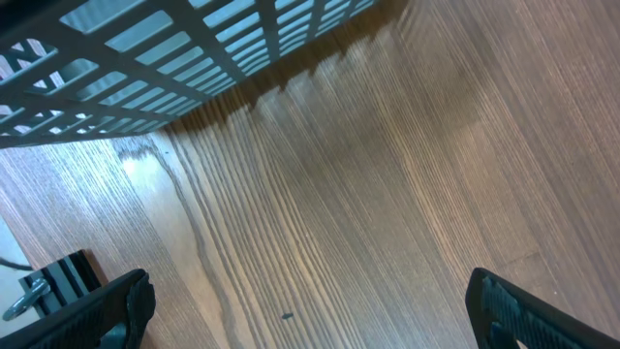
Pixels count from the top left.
* **the light grey slatted basket at (114, 63) depth:** 5.4 inches
* **side offset the light grey slatted basket at (114, 63):** 3.4 inches left
* **tool-frame up/down offset to the light grey slatted basket at (114, 63):** 2.2 inches up
